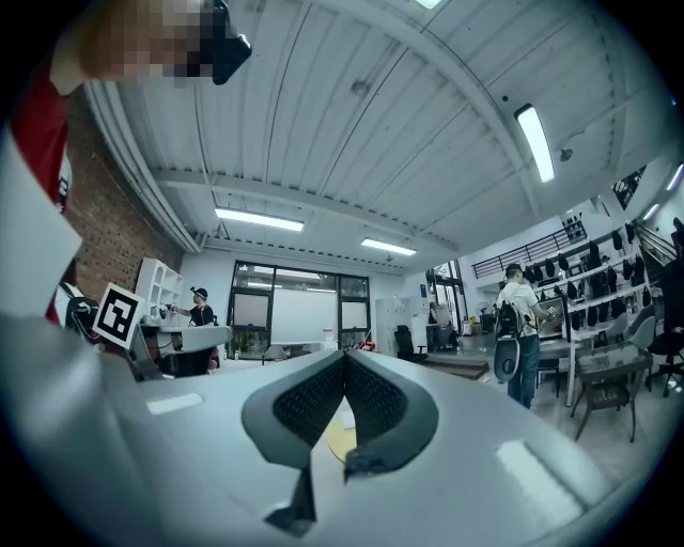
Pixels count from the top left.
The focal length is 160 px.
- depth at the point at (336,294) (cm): 402
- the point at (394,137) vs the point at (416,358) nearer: point at (394,137)
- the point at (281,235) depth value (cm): 293
